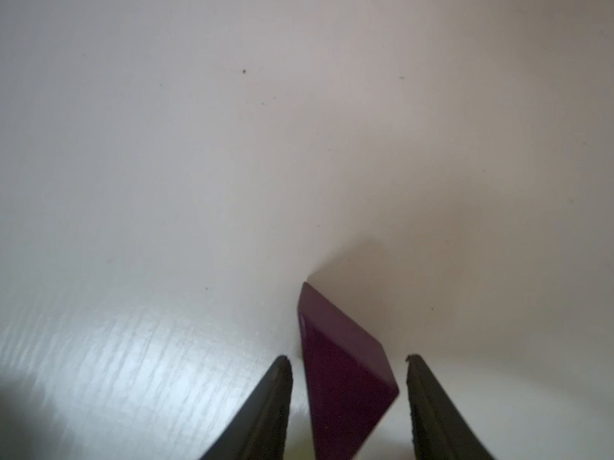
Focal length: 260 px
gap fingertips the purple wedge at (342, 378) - 0.022 m
